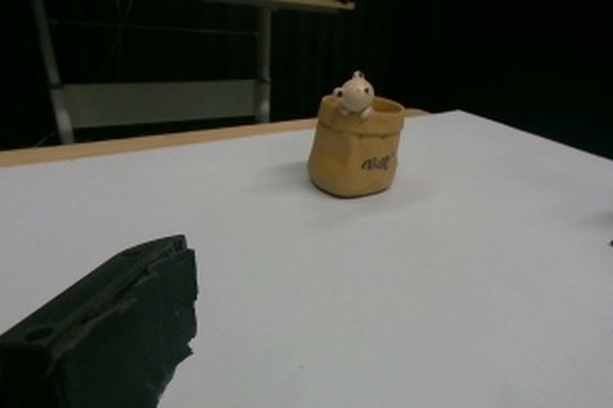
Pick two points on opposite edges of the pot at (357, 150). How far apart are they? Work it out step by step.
Physical span: about 7.7 cm
Opposite edges: (311, 146), (397, 146)
Span in pixels = 397 - 311 = 86 px
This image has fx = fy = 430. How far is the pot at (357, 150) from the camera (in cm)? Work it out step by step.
Distance from the camera = focal length * physical span / span in pixels = 430 * 7.7 / 86 = 38.5 cm
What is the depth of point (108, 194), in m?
0.34
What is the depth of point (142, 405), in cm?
7.1
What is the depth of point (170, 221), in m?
0.32
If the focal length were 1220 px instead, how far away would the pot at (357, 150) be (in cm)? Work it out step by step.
Distance from the camera = focal length * physical span / span in pixels = 1220 * 7.7 / 86 = 109.2 cm
